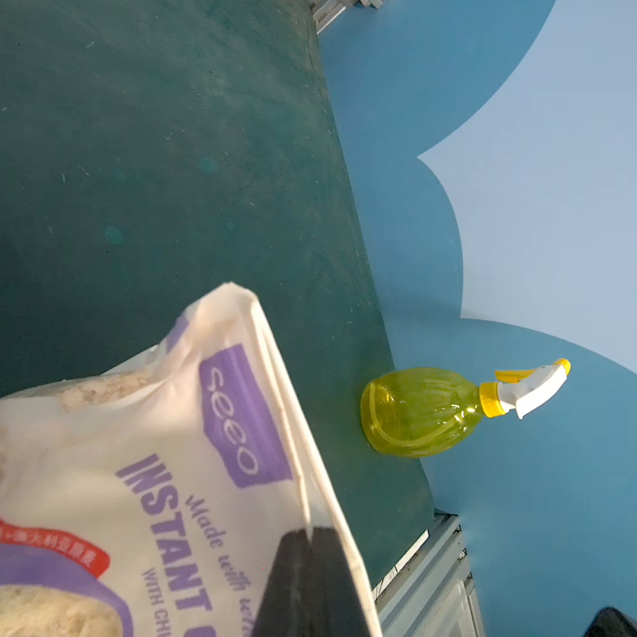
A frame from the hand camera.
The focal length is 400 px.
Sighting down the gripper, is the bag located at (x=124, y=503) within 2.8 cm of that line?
no
